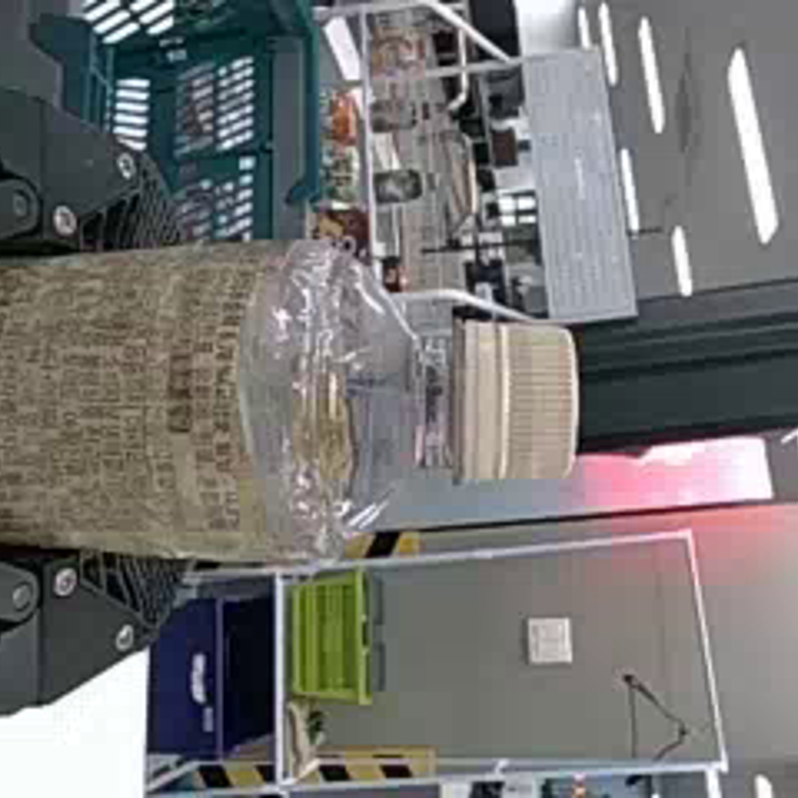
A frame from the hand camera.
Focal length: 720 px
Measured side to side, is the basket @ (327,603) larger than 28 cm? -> No.
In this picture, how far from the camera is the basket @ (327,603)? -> Roughly 193 cm.
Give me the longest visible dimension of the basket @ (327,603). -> Roughly 31 cm.
